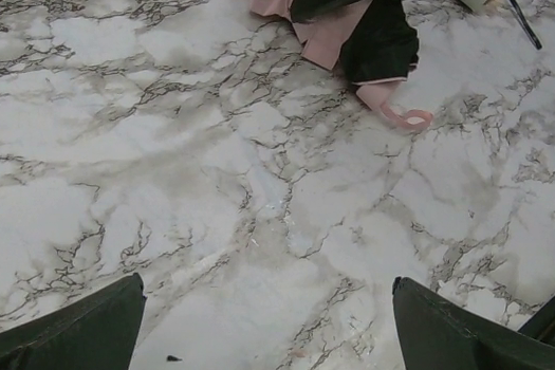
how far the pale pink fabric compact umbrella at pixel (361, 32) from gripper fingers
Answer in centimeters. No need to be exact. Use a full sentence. The gap between the jaw tips and the pale pink fabric compact umbrella at pixel (361, 32) is about 27 centimeters.
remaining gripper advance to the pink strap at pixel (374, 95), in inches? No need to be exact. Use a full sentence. Looking down the gripper's axis, the fingertips are behind the pink strap at pixel (374, 95) by 10 inches.
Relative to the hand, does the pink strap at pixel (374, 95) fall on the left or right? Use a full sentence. Compared with the jaws, the pink strap at pixel (374, 95) is off to the right.
